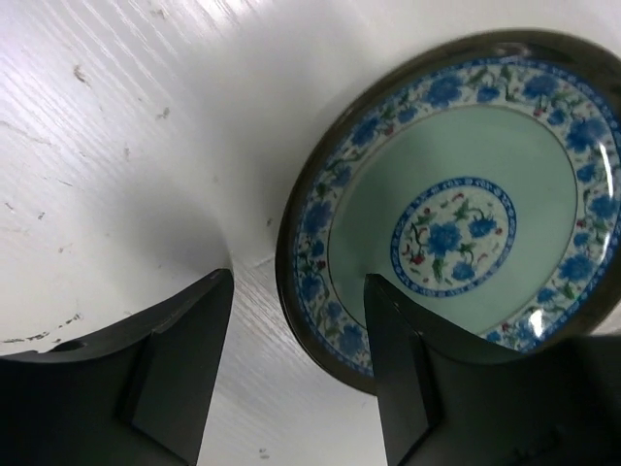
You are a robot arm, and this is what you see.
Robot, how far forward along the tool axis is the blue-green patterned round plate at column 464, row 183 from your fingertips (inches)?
about 1.0 inches
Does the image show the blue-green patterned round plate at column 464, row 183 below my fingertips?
no
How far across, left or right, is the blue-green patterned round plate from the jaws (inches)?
right by 2.5 inches
